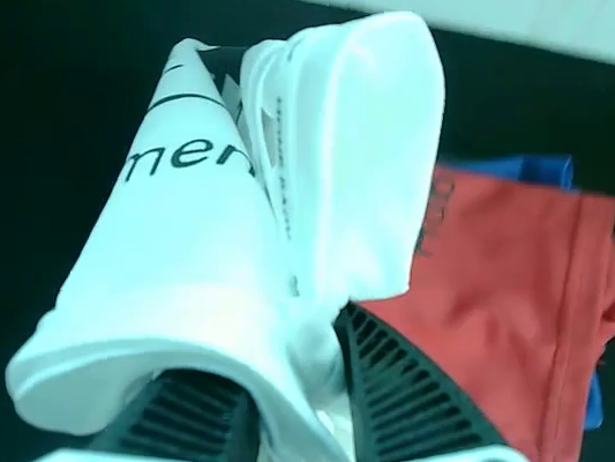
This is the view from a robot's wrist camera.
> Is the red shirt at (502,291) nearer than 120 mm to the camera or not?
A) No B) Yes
A
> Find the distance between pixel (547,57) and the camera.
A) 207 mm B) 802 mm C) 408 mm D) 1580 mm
C
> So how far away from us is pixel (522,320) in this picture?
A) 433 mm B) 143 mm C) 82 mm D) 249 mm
D
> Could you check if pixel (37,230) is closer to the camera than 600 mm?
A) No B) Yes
B
